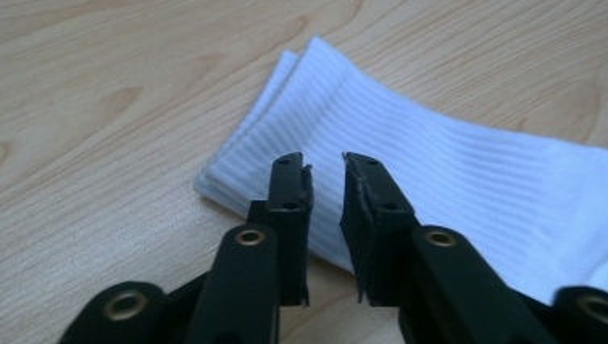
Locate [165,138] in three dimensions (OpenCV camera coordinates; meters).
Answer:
(-0.054, -0.013, 0.133)

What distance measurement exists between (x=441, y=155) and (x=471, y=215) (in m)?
0.031

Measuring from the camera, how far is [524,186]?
0.425 feet

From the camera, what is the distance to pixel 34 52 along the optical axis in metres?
0.142

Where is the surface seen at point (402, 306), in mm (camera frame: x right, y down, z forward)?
(21, 29, 77)

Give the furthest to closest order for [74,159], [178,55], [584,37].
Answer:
1. [584,37]
2. [178,55]
3. [74,159]

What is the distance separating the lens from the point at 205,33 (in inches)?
6.14

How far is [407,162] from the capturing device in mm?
117

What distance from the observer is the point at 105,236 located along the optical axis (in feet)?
0.380

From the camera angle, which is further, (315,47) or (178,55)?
(178,55)

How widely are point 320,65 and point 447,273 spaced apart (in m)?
0.086

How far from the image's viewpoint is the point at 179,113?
0.138 m

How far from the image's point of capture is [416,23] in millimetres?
172

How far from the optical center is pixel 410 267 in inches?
2.85

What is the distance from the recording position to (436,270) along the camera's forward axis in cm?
6.2

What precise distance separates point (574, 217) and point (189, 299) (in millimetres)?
132

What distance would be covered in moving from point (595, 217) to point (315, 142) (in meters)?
0.104

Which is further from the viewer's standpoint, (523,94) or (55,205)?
(523,94)

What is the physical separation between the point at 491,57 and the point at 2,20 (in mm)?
224

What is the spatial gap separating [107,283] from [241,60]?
0.330 feet

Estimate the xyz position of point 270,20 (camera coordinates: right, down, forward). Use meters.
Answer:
(-0.016, -0.072, 0.163)

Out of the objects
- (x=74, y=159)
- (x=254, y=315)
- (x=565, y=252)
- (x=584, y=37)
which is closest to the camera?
(x=254, y=315)

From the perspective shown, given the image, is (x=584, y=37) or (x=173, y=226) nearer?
(x=173, y=226)
